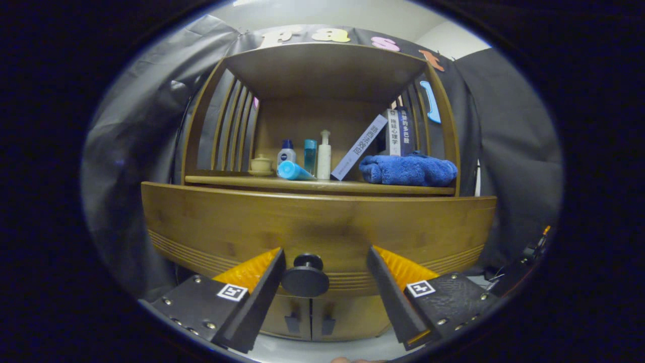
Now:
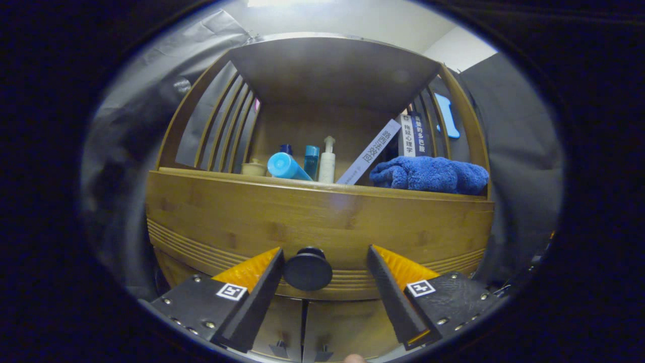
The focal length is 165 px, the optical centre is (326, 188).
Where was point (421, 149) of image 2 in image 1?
[406, 141]
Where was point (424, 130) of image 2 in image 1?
[409, 123]
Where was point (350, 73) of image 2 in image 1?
[341, 72]
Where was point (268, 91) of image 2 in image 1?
[266, 91]
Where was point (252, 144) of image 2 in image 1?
[256, 140]
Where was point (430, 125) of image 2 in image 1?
[414, 118]
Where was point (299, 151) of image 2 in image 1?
[299, 144]
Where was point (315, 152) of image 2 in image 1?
[313, 145]
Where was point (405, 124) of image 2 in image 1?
[391, 118]
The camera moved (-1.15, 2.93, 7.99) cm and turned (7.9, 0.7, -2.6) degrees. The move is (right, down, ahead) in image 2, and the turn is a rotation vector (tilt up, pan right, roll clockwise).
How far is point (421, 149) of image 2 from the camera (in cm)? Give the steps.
Match in image 1: (406, 141)
Lens distortion: too large to triangulate
Estimated depth ≈ 36.0 cm
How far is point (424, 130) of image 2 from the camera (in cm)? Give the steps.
Match in image 1: (409, 123)
Lens distortion: too large to triangulate
Estimated depth ≈ 36.4 cm
